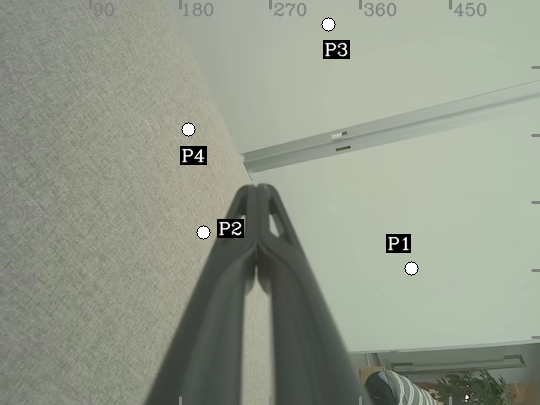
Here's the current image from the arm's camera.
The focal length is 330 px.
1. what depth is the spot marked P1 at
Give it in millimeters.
995
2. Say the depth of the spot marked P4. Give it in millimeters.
311
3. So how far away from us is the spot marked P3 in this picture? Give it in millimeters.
585
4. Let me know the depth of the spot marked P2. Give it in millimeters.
297
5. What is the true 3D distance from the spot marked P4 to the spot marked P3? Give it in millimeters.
419
